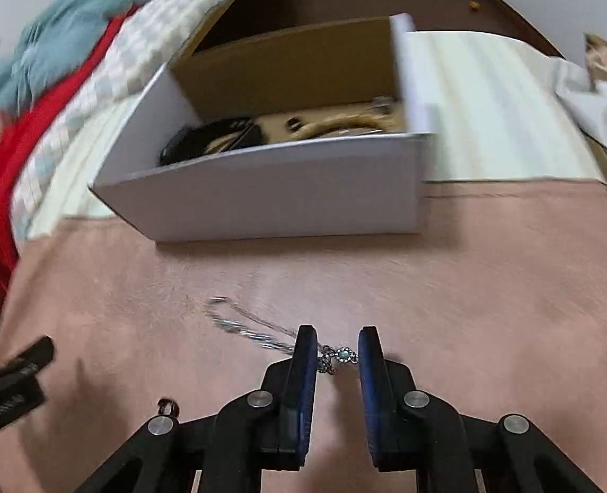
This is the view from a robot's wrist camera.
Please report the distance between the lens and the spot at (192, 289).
0.191 m.

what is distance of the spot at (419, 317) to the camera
0.146 m.

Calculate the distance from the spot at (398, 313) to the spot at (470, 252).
0.050 m.

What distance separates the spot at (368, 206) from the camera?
0.153 m.

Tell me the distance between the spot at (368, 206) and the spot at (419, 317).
0.059 m.

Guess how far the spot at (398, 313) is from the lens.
0.151 m.

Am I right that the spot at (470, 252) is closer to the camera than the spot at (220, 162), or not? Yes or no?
No.

